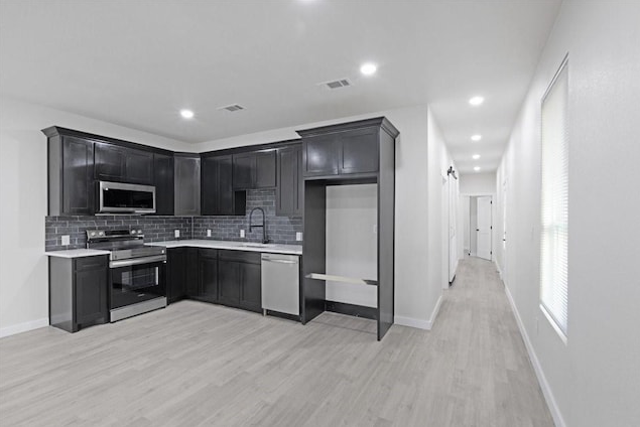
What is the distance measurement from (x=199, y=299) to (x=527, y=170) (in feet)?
16.2

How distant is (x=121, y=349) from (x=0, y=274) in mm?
1790

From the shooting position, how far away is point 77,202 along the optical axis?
4038 mm

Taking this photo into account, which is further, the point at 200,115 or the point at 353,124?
the point at 200,115

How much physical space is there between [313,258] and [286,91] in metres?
2.16

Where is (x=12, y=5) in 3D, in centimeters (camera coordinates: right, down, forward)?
(-206, -139, 209)

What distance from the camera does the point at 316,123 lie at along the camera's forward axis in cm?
476

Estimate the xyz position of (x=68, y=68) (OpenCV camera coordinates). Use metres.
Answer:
(-2.40, -1.38, 2.98)

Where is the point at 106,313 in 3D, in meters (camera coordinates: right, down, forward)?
(-2.75, 1.29, 4.03)

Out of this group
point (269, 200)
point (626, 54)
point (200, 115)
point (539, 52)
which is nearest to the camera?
point (626, 54)

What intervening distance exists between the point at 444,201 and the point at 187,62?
4.53 metres

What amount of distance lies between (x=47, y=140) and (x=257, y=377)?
3.99m

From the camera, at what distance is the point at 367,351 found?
3.25 metres

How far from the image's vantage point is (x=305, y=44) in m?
2.55

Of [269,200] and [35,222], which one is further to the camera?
[269,200]

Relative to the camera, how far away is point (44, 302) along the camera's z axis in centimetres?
395

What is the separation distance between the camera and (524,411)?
7.49ft

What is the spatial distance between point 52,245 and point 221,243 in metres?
2.21

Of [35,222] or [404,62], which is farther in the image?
[35,222]

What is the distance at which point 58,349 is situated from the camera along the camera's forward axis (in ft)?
10.7

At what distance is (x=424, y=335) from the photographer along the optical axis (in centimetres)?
368

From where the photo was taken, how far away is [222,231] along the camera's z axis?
229 inches

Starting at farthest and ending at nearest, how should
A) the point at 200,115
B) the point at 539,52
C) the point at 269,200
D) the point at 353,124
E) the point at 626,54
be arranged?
the point at 269,200
the point at 200,115
the point at 353,124
the point at 539,52
the point at 626,54
